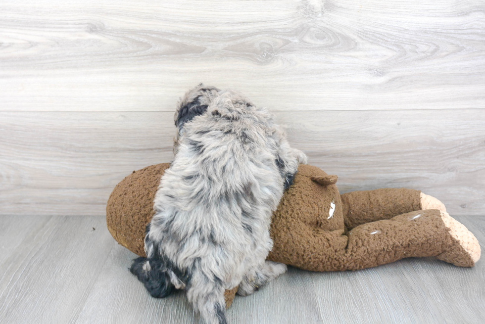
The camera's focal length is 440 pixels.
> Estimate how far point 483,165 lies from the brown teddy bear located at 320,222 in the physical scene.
37.7 cm
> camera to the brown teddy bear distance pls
69.3 cm
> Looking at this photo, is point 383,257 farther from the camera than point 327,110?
no
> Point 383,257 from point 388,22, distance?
40.2 cm
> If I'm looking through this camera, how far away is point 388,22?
76.4 cm
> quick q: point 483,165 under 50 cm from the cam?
no
